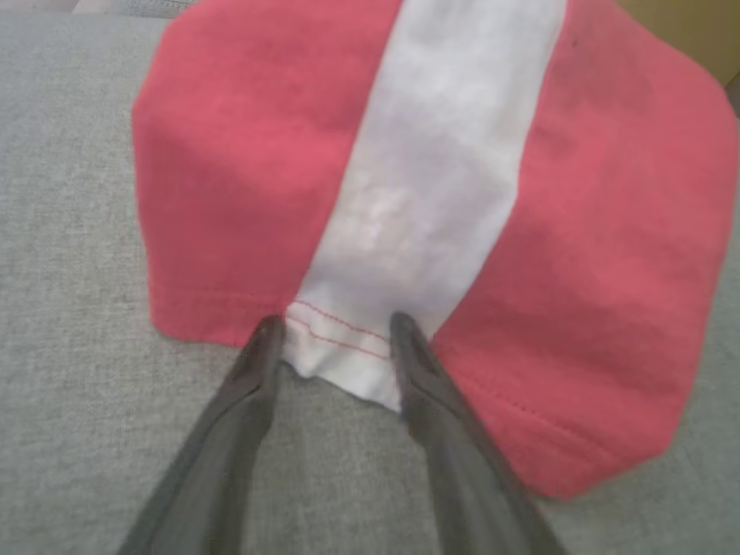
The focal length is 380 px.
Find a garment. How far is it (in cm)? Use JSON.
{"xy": [452, 163], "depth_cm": 8.2}
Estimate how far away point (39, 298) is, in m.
0.100
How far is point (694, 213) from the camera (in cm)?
9.5
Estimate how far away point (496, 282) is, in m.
0.090
